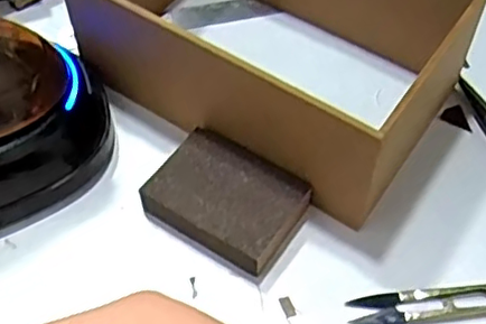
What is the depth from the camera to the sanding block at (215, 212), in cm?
47.3
